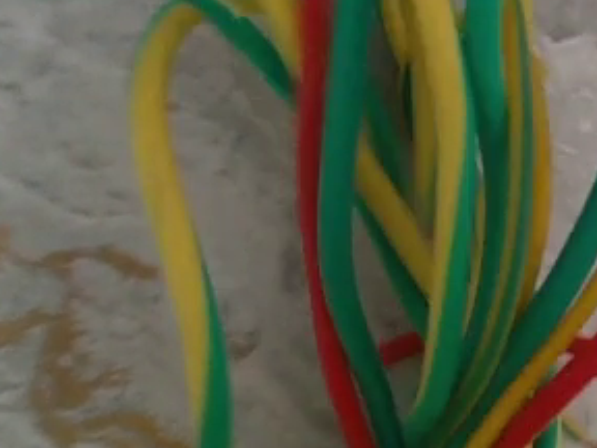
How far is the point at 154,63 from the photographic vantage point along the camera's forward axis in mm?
83

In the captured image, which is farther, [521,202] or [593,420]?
[593,420]

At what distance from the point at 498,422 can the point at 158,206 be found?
4.1 centimetres

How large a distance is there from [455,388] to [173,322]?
31mm

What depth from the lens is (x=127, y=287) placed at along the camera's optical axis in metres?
0.088

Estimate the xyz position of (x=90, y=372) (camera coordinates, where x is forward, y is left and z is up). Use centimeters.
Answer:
(8.9, 2.1, -1.6)

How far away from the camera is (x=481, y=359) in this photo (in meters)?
0.079

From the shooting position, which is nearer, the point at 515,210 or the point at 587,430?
the point at 515,210

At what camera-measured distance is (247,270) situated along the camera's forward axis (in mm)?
89

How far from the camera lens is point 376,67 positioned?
0.268 ft

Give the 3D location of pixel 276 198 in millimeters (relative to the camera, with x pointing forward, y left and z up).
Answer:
(88, 2, 3)

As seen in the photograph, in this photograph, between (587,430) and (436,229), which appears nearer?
(436,229)

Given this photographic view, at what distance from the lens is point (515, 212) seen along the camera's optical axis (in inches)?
3.01

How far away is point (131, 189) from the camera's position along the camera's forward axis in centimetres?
8.6

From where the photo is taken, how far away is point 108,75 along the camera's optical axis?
0.273 feet

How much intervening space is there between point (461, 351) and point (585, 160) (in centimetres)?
3.0

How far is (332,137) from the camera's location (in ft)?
0.252

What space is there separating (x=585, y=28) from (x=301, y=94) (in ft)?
0.114

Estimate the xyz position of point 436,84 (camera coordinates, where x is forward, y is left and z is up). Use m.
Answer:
(0.073, -0.012, 0.013)
